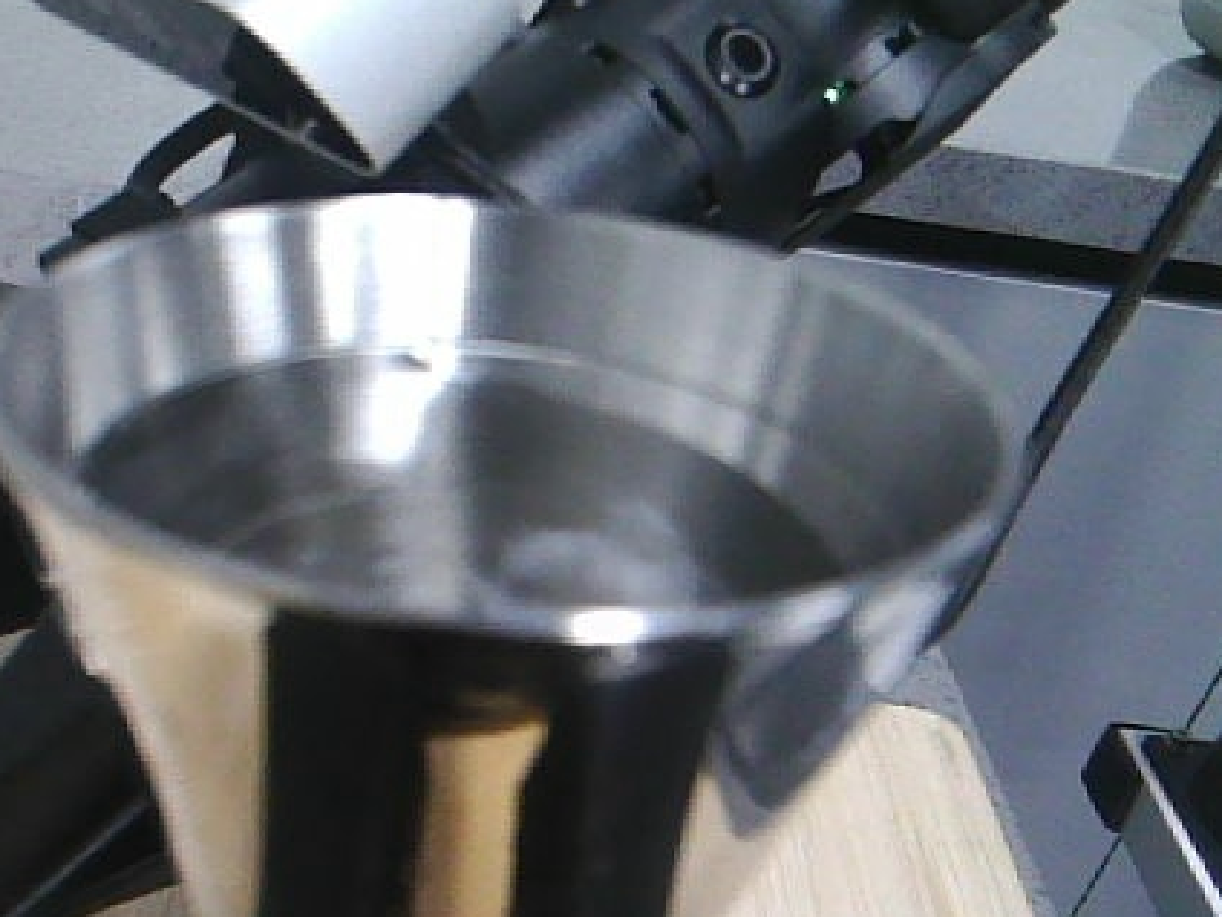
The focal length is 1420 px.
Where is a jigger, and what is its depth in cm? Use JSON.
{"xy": [468, 526], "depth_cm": 10.5}
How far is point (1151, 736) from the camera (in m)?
0.48
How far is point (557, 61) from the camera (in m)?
0.21
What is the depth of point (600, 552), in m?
0.10
